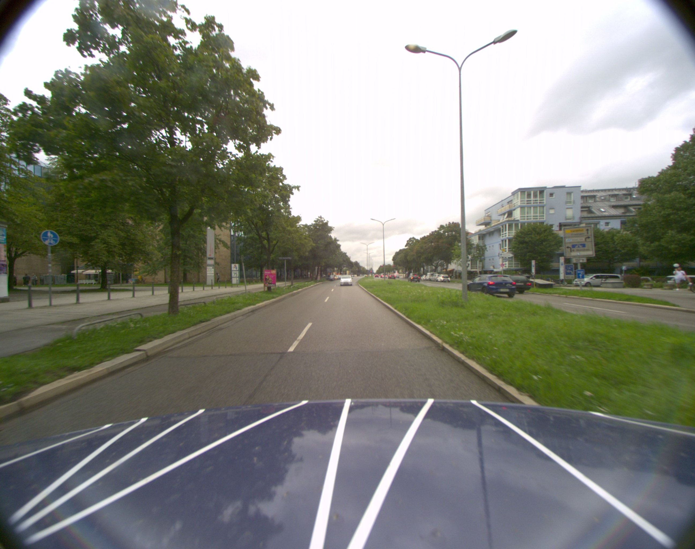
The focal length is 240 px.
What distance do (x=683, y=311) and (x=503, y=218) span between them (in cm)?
4316

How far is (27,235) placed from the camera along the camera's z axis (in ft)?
48.0

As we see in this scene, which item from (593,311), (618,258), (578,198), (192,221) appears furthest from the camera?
(578,198)

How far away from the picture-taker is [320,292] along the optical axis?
2230cm

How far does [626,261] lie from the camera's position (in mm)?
43441

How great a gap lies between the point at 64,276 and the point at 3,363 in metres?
50.3

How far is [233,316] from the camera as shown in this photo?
9.39 meters

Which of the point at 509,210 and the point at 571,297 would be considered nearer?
the point at 571,297

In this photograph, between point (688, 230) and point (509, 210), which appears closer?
point (688, 230)

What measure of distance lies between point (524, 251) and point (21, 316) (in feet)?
167

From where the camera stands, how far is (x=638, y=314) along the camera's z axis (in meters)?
9.84

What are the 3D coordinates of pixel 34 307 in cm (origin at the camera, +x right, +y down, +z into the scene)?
(-1426, 135, 1107)

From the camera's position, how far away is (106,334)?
607 centimetres

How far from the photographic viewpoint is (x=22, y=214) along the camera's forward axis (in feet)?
48.1

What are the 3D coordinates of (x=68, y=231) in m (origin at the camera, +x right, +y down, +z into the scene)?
(-22.09, -3.58, 19.23)

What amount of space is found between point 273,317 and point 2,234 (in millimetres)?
15180

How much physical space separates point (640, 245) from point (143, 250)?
4998cm

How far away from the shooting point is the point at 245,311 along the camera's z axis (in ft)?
34.8

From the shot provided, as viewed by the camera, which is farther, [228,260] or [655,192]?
[228,260]

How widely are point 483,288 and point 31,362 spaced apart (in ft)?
59.6

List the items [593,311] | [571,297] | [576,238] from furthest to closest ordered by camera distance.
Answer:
[576,238], [571,297], [593,311]

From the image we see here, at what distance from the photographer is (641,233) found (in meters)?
27.4

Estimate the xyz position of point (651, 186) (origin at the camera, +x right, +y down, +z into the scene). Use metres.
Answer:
(33.16, -9.96, 26.75)
